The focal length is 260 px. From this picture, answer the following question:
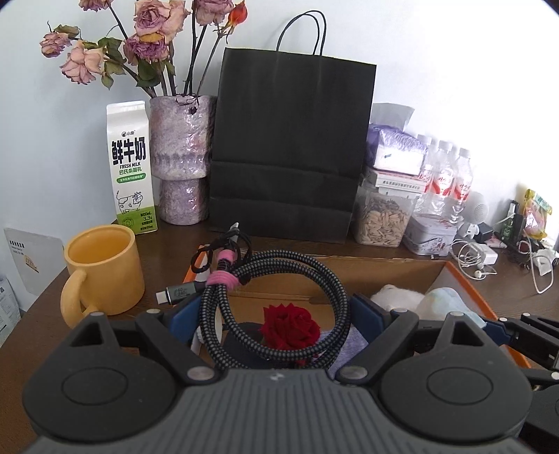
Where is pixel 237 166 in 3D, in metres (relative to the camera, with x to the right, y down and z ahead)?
(-0.067, -0.111, 0.422)

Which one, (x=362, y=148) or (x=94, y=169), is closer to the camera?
(x=362, y=148)

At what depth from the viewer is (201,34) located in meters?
0.287

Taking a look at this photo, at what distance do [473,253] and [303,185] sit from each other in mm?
405

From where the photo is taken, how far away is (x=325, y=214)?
0.452 metres

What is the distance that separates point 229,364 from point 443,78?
0.644 metres

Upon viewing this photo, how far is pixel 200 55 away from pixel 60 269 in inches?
31.96

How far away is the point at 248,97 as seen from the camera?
376 millimetres

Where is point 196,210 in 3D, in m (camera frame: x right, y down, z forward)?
(-0.153, -0.041, 0.471)

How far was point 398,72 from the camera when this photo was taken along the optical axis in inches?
16.78

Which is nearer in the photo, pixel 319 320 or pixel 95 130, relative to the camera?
pixel 319 320

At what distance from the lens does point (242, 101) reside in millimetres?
378

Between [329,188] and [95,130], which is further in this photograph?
[95,130]

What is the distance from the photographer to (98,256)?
0.282 metres

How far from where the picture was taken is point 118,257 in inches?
9.31

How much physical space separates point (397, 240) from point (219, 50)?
0.511m

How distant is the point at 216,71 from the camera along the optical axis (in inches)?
16.70

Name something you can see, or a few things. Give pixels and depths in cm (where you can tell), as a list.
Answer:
- orange-edged cardboard box (436,268): 30.9 cm
- coiled braided black cable (280,279)
- yellow mug (105,268): 22.6 cm
- red rose (290,327): 20.5 cm
